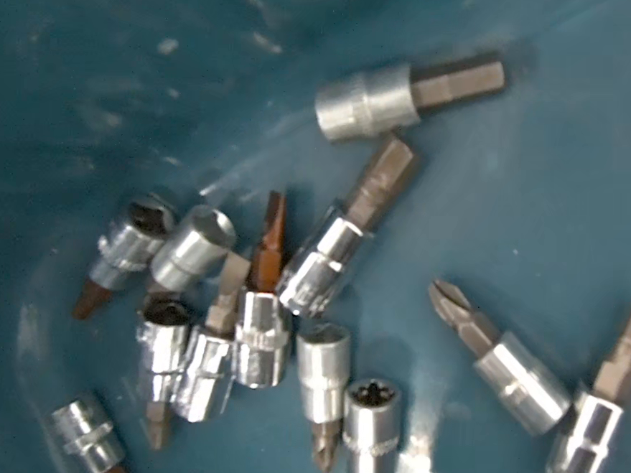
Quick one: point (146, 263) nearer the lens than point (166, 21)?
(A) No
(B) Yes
A
